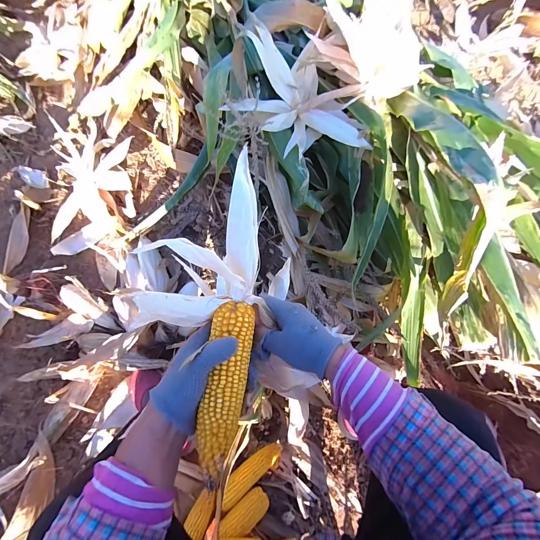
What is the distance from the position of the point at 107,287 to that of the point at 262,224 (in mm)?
501

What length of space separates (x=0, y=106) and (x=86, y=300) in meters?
1.044

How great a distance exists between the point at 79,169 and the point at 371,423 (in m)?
1.001

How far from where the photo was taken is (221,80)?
0.661 meters

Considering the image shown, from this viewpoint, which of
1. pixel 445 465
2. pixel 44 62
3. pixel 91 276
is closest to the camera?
pixel 445 465

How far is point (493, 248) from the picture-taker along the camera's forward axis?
0.542m

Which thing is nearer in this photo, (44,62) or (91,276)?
(91,276)

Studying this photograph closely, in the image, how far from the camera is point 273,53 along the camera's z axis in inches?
25.39

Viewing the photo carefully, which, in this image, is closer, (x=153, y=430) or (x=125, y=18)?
(x=153, y=430)

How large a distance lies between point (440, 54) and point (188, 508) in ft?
4.463

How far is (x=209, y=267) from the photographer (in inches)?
11.84

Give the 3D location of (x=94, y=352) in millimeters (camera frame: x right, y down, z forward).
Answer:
(-461, 217, 764)

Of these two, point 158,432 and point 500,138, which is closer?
point 158,432

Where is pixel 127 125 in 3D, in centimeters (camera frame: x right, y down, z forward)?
(-50.6, -51.5, 103.4)

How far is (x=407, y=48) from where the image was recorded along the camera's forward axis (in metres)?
0.726

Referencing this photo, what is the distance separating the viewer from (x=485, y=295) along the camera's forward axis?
1.956ft

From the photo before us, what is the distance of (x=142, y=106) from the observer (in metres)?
1.113

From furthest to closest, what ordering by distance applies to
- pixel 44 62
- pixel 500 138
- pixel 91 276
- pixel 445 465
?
pixel 44 62 > pixel 91 276 > pixel 500 138 > pixel 445 465

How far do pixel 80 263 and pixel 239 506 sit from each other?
0.809 metres

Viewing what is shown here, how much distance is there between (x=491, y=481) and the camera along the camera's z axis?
0.898 feet

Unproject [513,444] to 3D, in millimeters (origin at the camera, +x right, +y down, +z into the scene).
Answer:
(561, 402, 669)

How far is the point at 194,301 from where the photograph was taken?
353mm

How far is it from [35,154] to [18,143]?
54mm
